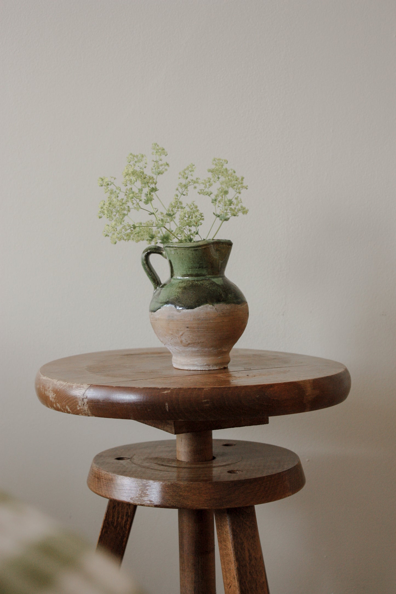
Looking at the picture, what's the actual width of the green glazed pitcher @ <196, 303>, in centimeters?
10.2 cm or so.
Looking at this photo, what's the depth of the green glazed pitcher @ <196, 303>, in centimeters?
87.1 cm from the camera.
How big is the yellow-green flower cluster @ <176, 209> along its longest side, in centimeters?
Roughly 16.6 cm.
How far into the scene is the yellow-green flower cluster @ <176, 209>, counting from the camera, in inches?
Around 36.3 in.
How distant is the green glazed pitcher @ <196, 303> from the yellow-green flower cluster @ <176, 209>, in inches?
I get 4.7 in.
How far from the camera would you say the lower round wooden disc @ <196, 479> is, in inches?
Close to 32.3 in.
